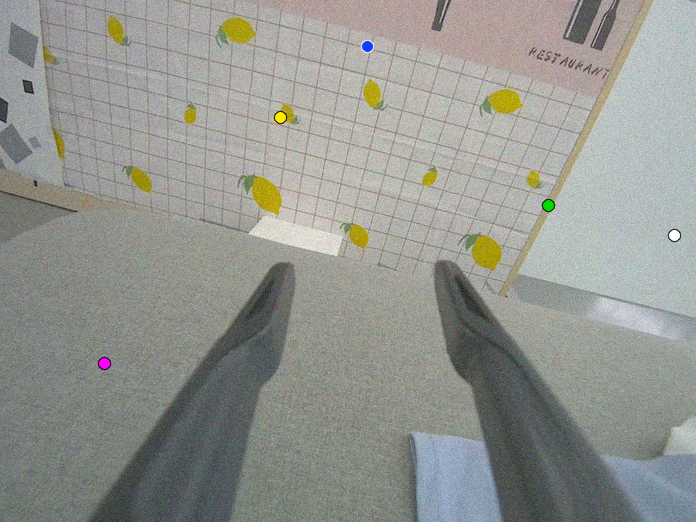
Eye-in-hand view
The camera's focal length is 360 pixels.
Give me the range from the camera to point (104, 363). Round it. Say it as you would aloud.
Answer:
twenty-three centimetres
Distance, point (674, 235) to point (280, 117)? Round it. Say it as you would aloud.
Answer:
one hundred twenty centimetres
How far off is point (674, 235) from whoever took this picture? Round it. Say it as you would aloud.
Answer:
one hundred three centimetres
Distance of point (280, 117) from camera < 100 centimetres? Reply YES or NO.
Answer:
YES
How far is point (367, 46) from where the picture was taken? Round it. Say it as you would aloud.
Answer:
seventy-one centimetres
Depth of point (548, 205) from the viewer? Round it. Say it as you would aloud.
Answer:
eighty-three centimetres
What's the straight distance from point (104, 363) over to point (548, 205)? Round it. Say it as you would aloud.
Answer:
ninety centimetres
